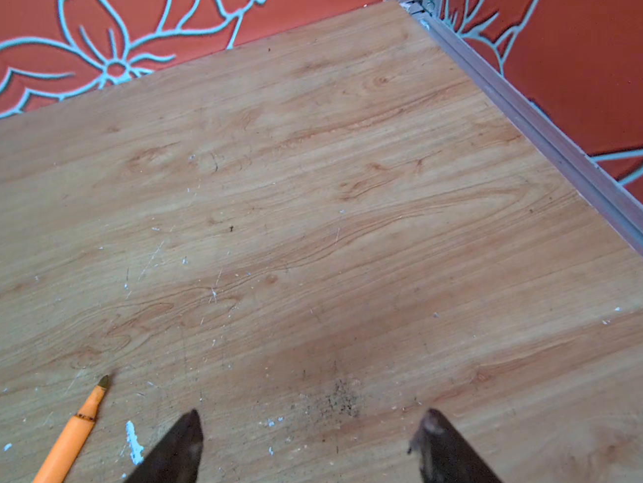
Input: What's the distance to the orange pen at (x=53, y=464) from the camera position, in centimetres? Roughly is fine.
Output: 20 cm
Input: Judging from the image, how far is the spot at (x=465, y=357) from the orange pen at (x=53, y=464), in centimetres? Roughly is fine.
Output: 27 cm
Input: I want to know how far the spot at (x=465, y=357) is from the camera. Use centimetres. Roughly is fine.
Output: 22 cm
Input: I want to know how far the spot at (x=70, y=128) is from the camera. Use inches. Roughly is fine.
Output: 15 in
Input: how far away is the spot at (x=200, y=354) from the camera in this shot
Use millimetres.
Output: 240 mm
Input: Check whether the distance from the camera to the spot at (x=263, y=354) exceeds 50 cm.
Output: No
